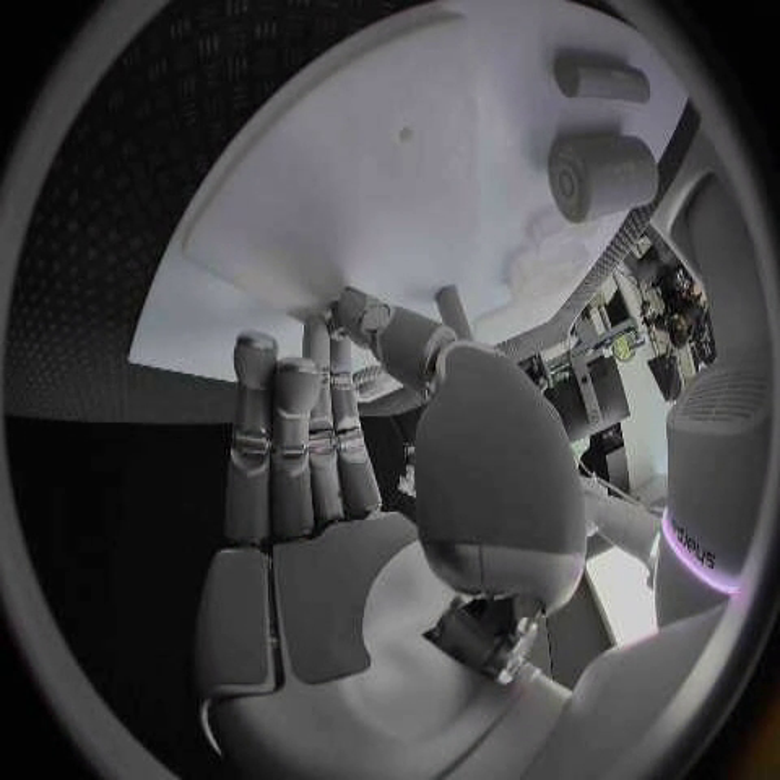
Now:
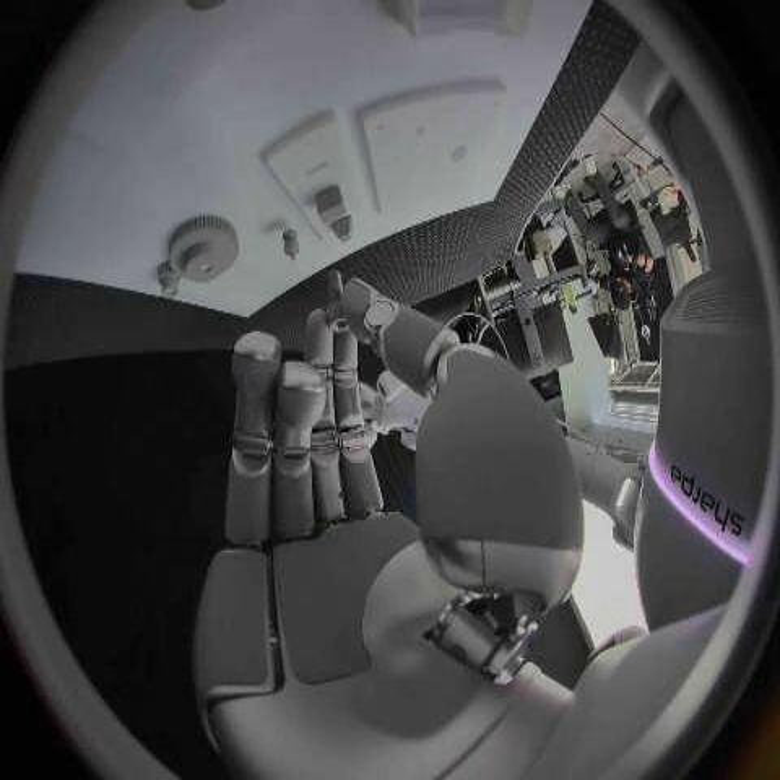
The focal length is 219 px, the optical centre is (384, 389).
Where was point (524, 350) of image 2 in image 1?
[581, 408]
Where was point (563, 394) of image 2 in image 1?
[624, 444]
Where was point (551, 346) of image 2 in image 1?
[608, 403]
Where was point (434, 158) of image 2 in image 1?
[513, 322]
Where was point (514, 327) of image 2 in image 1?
[571, 387]
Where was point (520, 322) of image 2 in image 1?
[578, 381]
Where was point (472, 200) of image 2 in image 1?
[534, 325]
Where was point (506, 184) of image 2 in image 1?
[559, 309]
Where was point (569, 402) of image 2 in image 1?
[631, 452]
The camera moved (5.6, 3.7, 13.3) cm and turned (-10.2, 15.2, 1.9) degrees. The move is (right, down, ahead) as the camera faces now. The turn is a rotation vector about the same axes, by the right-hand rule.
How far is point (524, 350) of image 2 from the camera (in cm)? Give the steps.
Match in image 1: (581, 408)
Lens distortion: too large to triangulate
Estimated depth ≈ 107.2 cm
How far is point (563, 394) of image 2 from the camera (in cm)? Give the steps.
Match in image 1: (624, 444)
Lens distortion: too large to triangulate
Estimated depth ≈ 273.9 cm
